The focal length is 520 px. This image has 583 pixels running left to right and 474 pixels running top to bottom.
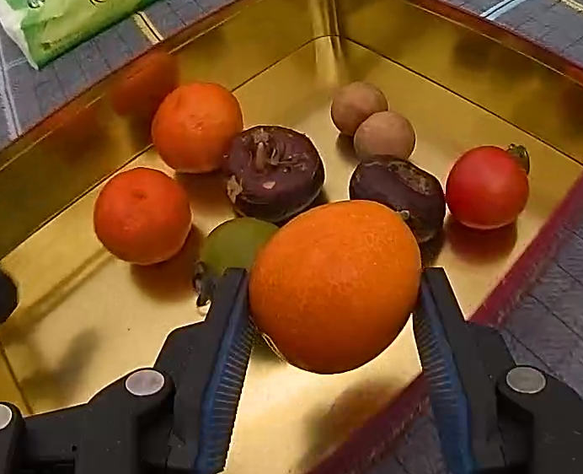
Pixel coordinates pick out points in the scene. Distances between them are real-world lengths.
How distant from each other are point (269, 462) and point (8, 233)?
15.5 cm

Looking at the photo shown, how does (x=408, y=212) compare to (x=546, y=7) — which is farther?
(x=546, y=7)

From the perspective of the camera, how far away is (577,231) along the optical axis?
0.18 meters

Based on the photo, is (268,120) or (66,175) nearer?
(66,175)

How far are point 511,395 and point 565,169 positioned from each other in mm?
155

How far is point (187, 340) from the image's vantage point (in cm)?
9.7

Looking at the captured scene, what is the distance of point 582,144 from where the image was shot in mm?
187

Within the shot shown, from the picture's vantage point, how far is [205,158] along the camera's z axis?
21.4cm

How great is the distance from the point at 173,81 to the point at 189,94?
28 mm

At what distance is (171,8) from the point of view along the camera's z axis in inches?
12.85

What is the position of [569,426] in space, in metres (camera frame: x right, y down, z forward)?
(0.041, 0.030, 0.067)

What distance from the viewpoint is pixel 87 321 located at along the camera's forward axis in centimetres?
20.0

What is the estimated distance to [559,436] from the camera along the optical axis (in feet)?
0.22

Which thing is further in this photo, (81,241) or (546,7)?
(546,7)

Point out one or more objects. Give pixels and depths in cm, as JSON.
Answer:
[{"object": "tangerine", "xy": [142, 214], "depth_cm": 18.8}, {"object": "orange", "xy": [335, 285], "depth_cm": 10.3}, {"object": "gold tray", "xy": [547, 75], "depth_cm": 17.9}]

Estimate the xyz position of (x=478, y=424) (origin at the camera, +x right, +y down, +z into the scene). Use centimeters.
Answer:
(2.8, 3.0, 7.5)

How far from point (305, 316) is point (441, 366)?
0.097ft

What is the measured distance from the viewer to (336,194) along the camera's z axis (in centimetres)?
21.6
